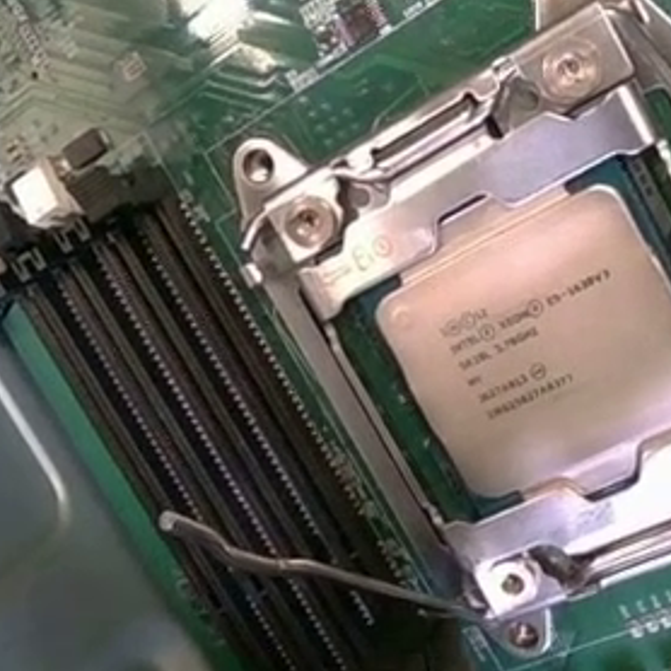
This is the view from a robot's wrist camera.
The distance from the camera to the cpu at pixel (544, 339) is 14.8 centimeters.
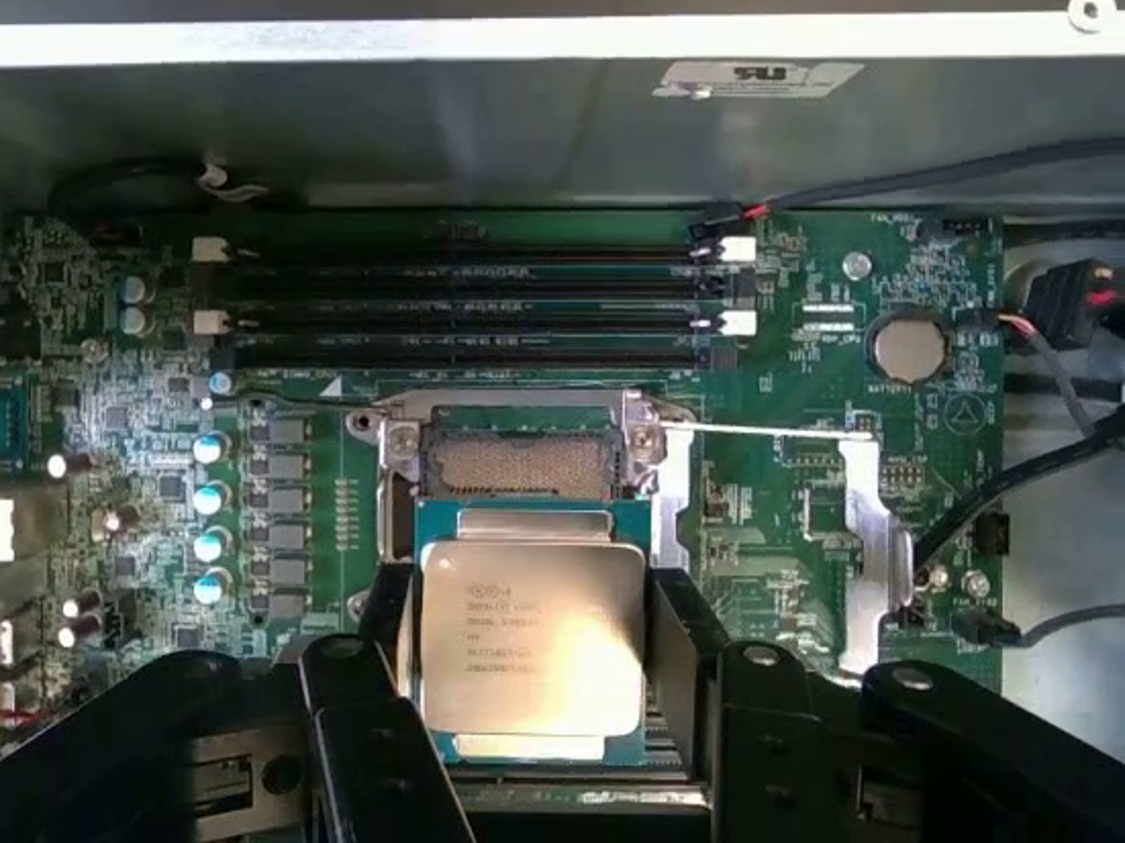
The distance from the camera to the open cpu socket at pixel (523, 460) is 23.8 centimeters.
